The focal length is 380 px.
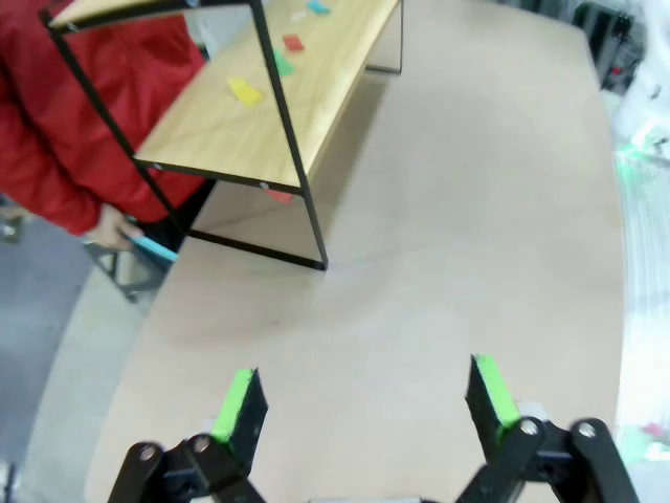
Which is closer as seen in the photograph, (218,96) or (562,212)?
(218,96)

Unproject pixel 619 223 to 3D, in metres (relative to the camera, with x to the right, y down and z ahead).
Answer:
(0.406, -0.050, 0.446)

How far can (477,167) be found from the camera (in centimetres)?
50.6

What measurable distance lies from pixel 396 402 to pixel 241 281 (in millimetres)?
233

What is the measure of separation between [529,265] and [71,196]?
2.295 ft

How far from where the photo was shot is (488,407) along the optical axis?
10.8 centimetres

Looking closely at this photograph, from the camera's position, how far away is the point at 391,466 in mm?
345

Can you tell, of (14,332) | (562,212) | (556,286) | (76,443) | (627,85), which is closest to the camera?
(556,286)

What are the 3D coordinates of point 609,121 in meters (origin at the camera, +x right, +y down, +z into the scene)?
(0.654, -0.332, 0.713)

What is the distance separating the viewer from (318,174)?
0.523m

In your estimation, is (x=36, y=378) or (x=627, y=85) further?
(x=627, y=85)

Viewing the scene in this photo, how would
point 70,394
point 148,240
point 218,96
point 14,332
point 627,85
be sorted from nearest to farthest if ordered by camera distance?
point 218,96
point 148,240
point 70,394
point 14,332
point 627,85

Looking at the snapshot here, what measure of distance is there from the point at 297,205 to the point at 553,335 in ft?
1.187

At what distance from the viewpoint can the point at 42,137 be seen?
0.441 metres

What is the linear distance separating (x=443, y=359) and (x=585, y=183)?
35.1cm

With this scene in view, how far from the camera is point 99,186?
1.793 ft

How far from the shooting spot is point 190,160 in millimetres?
340

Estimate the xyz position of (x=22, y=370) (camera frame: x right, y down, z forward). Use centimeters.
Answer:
(-153.2, 54.1, 131.3)

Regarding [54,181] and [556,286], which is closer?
[556,286]

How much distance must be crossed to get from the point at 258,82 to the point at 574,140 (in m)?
0.494

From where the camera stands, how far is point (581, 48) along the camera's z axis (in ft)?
2.128

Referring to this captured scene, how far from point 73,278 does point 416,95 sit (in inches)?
67.33

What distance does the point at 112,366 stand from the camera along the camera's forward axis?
1.306 meters
